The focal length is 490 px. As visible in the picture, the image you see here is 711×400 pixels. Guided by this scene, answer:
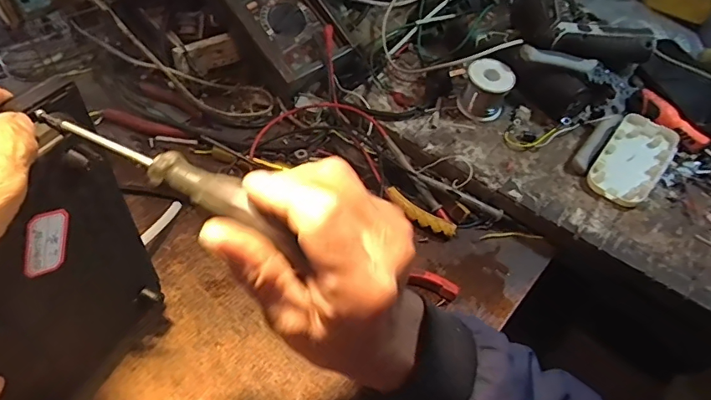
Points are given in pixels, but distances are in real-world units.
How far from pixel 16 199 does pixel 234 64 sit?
17.31 inches

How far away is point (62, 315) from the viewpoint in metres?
0.306

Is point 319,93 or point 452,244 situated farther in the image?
point 319,93

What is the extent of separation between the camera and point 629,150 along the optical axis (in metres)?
0.538

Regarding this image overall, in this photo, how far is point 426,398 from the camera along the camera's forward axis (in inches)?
11.33

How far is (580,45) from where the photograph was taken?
0.582 meters

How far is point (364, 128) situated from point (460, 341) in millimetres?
313

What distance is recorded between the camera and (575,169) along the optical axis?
0.524 meters

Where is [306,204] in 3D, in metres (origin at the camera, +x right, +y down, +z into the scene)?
(-0.021, 0.002, 0.205)

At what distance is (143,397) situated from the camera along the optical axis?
0.359m

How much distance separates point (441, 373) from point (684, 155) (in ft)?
1.483

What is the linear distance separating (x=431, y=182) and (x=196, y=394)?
11.26 inches

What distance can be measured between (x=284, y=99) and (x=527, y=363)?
0.397 meters

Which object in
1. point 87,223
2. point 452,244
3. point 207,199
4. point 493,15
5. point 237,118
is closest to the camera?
point 207,199

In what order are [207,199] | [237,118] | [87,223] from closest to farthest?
[207,199]
[87,223]
[237,118]

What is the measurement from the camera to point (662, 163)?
526 millimetres

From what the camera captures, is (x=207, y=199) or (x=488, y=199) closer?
(x=207, y=199)

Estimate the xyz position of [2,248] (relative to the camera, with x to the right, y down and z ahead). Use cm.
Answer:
(-18.4, 2.6, 25.4)

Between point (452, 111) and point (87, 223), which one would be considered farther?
point (452, 111)

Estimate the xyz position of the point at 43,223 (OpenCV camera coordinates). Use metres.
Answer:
(-0.172, 0.013, 0.267)

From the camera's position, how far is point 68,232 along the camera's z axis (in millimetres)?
282

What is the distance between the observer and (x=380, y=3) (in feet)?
2.117

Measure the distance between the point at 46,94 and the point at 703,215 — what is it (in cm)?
58.8
